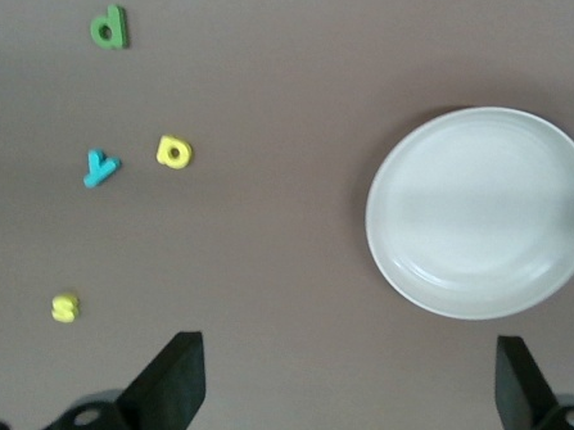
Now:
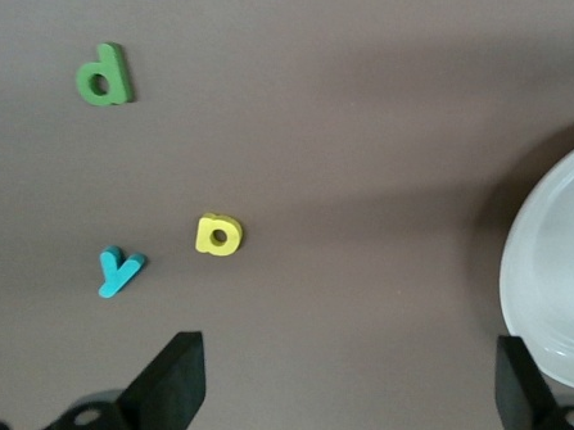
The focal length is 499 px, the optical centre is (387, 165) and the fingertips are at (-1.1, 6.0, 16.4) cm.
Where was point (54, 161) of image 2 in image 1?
[66, 81]
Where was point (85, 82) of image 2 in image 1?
[96, 30]
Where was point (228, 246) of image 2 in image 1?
[180, 162]
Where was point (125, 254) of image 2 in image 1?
[106, 156]
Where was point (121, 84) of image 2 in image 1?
[120, 34]
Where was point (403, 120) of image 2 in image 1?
[313, 88]
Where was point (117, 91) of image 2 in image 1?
[117, 39]
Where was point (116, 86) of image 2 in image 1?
[116, 35]
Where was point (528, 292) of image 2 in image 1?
[390, 226]
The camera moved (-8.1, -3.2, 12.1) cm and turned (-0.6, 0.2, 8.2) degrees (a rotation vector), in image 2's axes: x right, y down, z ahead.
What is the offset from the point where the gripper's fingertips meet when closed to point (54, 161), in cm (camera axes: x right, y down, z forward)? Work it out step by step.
Same point in image 1: (66, 81)
Lens distortion: small
With the camera's turn undone = (66, 81) rotated by (0.6, -0.2, -8.2) degrees = (54, 122)
Parallax in y = 122 - 161 = -39 px
Pixels from centre = 122 - 165 = -43 px
Depth = (focal length * move down - pixels from centre * move ahead) / parallax = (499 * (-3.2) - (-43) * 12.1) / (-39) = (-1596.8 - (-520.3)) / (-39) = -1076.5 / (-39) = 27.6 cm
Right of the camera ~ -18.6 cm
Down from the camera ~ -0.2 cm
From the fingertips = (right, down, depth) - fingertips = (-18.6, -0.2, 27.6) - (-1.1, 6.0, 16.4) = (-17.5, -6.2, 11.2) cm
Between the fingers? no
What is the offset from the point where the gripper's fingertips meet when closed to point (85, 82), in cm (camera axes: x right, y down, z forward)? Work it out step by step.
Same point in image 1: (96, 30)
Lens distortion: small
With the camera's turn undone = (96, 30) rotated by (0.6, -0.2, -8.2) degrees = (76, 67)
Parallax in y = 67 - 82 = -15 px
Pixels from centre = 67 - 165 = -98 px
Depth = (focal length * move down - pixels from centre * move ahead) / parallax = (499 * (-3.2) - (-98) * 12.1) / (-15) = (-1596.8 - (-1185.8)) / (-15) = -411 / (-15) = 27.4 cm
Right of the camera ~ -16.8 cm
Down from the camera ~ -4.6 cm
From the fingertips = (right, down, depth) - fingertips = (-16.8, -4.6, 27.4) - (-1.1, 6.0, 16.4) = (-15.7, -10.6, 11.0) cm
Between the fingers? no
